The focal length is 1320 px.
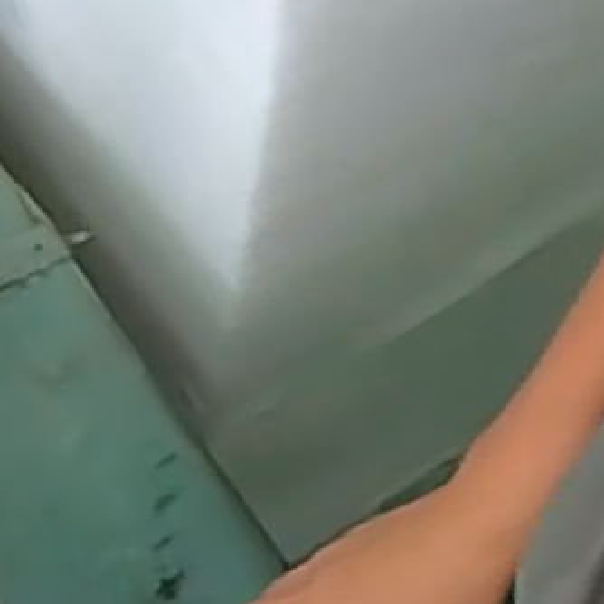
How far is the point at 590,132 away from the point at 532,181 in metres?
0.06

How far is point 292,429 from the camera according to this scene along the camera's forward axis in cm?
115.4

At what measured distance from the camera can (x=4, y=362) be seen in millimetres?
825

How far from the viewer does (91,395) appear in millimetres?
819

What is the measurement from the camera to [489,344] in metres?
1.26

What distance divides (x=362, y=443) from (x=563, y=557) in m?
0.83

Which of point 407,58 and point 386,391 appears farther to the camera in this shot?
point 386,391

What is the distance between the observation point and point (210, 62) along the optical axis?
1026 millimetres

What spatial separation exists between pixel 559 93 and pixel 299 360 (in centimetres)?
28.6

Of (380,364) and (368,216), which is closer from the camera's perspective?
(368,216)

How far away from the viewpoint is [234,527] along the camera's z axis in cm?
77.3

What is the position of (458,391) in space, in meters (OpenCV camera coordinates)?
(0.151, 0.087, 1.294)

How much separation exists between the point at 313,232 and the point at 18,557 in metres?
0.29

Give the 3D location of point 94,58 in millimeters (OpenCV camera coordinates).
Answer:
(-158, -185, 1010)

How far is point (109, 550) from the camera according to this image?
76.5 centimetres

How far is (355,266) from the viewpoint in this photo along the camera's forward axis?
0.99m

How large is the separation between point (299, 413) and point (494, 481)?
21.78 inches

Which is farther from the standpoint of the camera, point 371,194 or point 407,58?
point 371,194

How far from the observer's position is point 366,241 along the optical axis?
96.7 centimetres

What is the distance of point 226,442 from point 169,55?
1.037ft

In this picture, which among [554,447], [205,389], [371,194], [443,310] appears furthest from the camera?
[443,310]

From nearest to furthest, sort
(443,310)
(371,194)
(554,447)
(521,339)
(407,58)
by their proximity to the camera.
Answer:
(554,447)
(407,58)
(371,194)
(443,310)
(521,339)

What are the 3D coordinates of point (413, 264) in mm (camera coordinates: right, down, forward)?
(87, -29, 1054)
